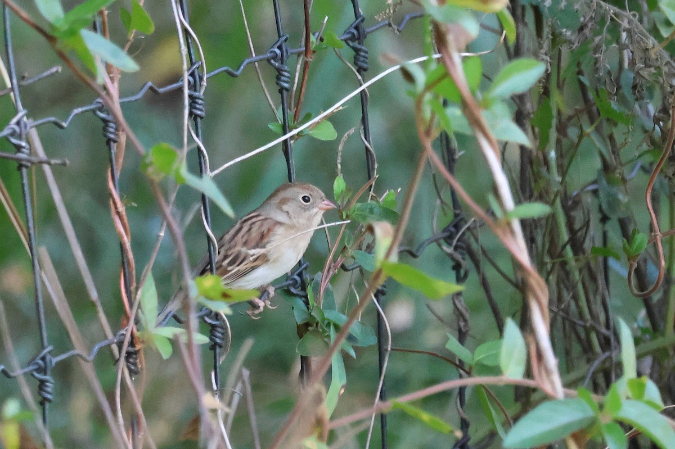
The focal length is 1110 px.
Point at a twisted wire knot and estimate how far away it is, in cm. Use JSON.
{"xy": [457, 246], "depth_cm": 67.8}
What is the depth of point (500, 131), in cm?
43.8
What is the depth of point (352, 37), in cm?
61.7
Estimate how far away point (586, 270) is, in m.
0.720
